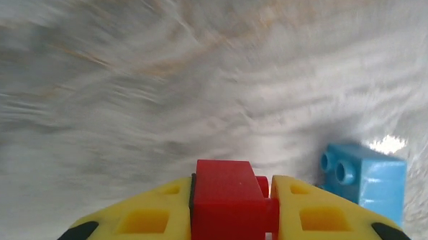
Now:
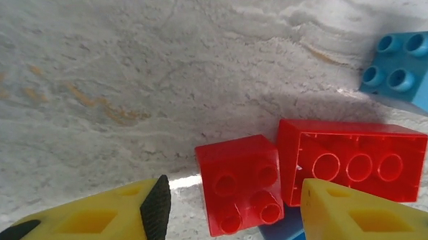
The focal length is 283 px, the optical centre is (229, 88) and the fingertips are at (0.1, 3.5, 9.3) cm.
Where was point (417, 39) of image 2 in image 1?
[341, 168]
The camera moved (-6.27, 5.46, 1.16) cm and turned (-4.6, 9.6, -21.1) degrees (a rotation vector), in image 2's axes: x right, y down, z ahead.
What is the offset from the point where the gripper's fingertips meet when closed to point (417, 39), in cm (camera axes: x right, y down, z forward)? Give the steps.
In image 1: (341, 168)
Lens distortion: small
Without the rotation = (341, 168) rotated by (4.6, -9.6, 21.1) degrees = (259, 166)
Disparity in x = 259 - 417 = -158 px
Pixels from centre = 259 - 229 = 30 px
Depth = (focal length * move right - pixels from centre * move ahead) / disparity = (283 * (-6.27) - 30 * 1.16) / (-158) = (-1774.41 - 34.8) / (-158) = -1809.21 / (-158) = 11.5 cm
Right of the camera = (x - centre x) * depth / focal length = (417 - 229) * 11.5 / 283 = 7.6 cm
Down from the camera = (y - centre y) * depth / focal length = (39 - 88) * 11.5 / 283 = -2.0 cm
Offset = (right, down, depth) - fingertips = (7.6, -2.0, 11.5) - (0.1, 3.5, 9.3) = (7.5, -5.5, 2.2) cm
Would closing now pinch that exact spot? no
